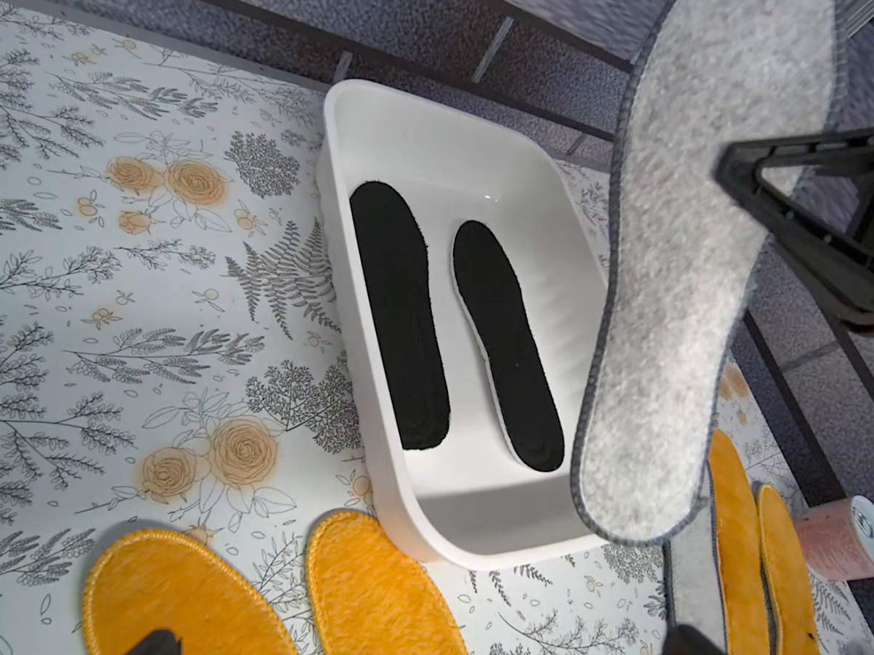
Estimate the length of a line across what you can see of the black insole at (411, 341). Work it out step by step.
Actual size ~ 22.4 cm
Edge pixels: (378, 182), (433, 446)
Size in the image = sqrt((433 - 378)**2 + (446 - 182)**2) = 270 px
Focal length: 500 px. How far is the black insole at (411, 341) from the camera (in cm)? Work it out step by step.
Distance from the camera = focal length * actual size / size in the image = 500 * 22.4 / 270 = 41.5 cm
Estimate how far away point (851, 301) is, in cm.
18.6
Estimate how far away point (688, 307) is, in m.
0.210
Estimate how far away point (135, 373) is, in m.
0.287
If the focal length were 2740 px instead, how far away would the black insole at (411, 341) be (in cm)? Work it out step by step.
Distance from the camera = focal length * actual size / size in the image = 2740 * 22.4 / 270 = 227.3 cm
